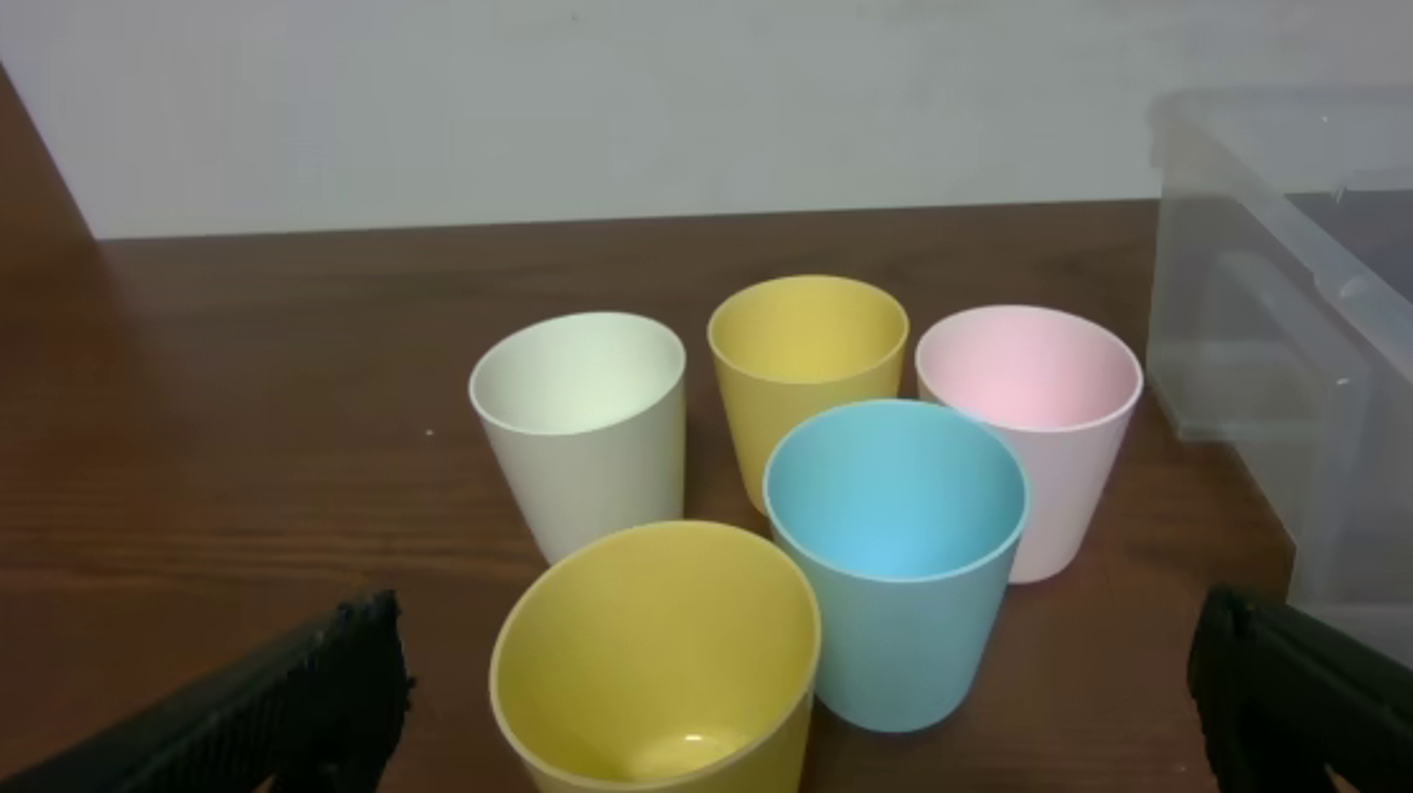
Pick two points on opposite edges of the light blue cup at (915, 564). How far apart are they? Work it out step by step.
Actual span ≈ 9.9 cm
Opposite edges: (870, 403), (956, 709)
Span in the image = sqrt((956 - 870)^2 + (709 - 403)^2) = 318 px
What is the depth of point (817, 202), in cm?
59.3
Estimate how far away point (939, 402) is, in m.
0.28
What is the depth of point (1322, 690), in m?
0.07
